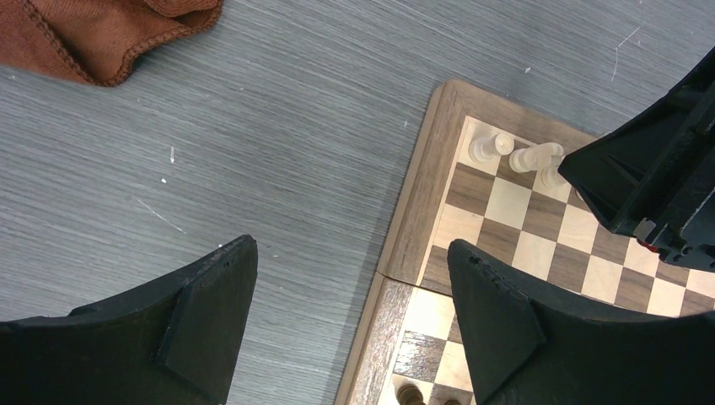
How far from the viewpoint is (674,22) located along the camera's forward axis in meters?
0.317

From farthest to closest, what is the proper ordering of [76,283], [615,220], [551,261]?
[551,261]
[76,283]
[615,220]

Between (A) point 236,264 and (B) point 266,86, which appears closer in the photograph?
(A) point 236,264

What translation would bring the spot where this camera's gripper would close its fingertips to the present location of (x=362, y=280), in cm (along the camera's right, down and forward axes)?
(0.6, 3.6, 11.1)

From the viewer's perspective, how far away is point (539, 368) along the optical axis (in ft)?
0.245

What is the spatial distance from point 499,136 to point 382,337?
5.77 inches

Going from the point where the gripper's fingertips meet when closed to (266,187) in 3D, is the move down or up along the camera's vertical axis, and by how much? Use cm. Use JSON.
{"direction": "up", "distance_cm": 3.0}

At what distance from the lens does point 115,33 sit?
0.672ft

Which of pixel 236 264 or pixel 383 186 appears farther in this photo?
pixel 383 186

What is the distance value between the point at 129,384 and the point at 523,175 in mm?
255

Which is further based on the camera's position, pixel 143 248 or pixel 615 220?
pixel 143 248

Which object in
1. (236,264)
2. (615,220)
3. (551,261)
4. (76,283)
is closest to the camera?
(236,264)

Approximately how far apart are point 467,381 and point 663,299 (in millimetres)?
173

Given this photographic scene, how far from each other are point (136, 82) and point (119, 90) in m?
0.012

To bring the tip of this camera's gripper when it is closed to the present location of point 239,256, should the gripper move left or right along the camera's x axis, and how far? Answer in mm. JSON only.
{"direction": "left", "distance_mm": 39}

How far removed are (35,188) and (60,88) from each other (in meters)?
0.064

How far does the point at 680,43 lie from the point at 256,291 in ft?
1.350

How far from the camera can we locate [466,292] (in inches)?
4.83

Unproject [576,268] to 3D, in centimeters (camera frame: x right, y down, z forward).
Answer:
(16.0, 4.7, 26.5)

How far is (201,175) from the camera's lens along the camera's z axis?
0.241m

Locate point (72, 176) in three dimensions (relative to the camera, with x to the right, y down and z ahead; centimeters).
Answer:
(-17.9, -1.8, 22.6)

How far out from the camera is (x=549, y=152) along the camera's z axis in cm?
22.3

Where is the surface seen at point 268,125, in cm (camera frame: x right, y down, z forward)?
(-6.1, -5.5, 24.9)

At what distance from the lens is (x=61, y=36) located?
20.5 centimetres

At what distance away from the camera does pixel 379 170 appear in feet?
0.866

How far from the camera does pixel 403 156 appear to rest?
267 millimetres

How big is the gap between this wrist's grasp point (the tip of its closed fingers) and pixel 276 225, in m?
0.113
